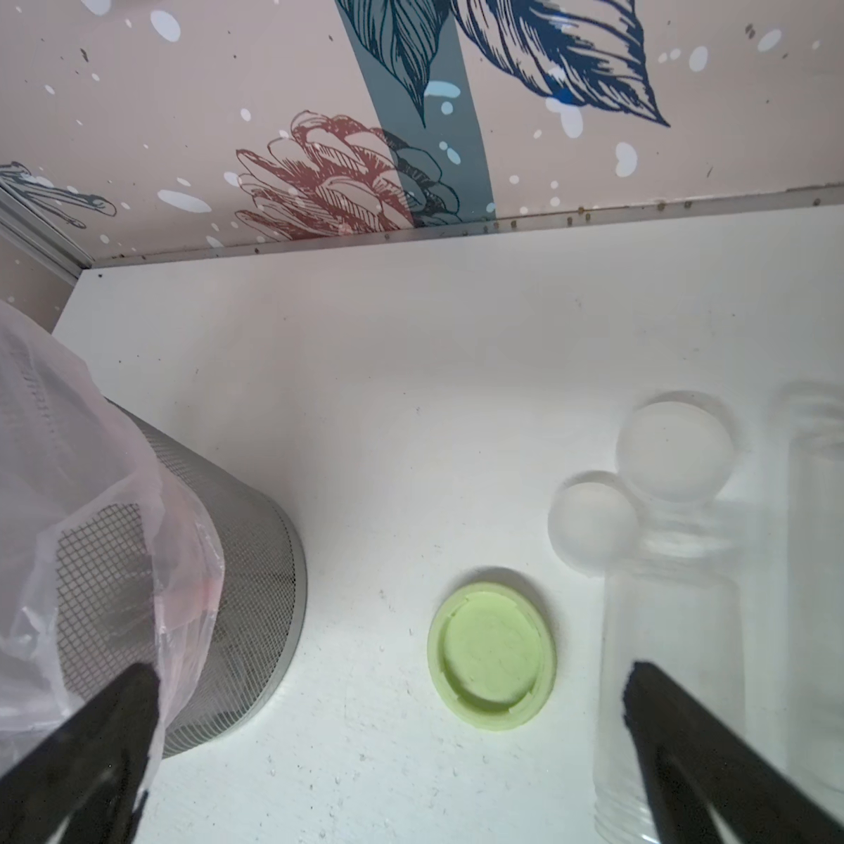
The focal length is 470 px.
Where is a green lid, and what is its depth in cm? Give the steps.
Position in the image: (490, 643)
Opposite edges: (428, 656), (554, 656)
Size in the image = 554 − 428 = 126 px
Physical size ≈ 7.8 cm
Depth = focal length × physical size / size in the image = 470 × 7.8 / 126 = 29.1 cm
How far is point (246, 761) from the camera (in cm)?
34.1
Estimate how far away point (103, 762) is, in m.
0.080
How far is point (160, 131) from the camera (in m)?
0.489
